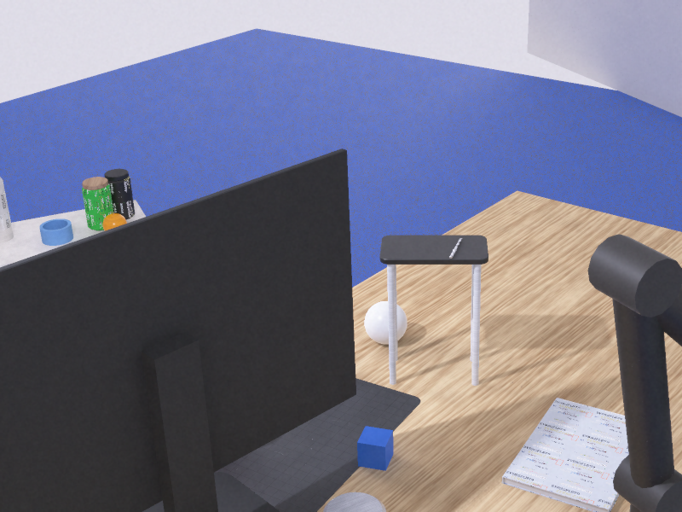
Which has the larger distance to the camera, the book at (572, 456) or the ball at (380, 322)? The ball is farther.
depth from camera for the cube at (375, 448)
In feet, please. About 4.3 feet from the camera.
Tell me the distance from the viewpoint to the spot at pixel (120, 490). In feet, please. Maybe 3.6 feet.
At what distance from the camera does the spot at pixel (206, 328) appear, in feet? The camera is 3.7 feet from the spot at pixel (206, 328).
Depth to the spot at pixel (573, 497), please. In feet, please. 4.1 feet or so.
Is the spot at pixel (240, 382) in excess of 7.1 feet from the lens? no
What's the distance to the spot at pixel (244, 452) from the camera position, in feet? The camera is 4.0 feet from the spot at pixel (244, 452).
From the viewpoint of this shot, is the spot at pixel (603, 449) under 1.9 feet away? no
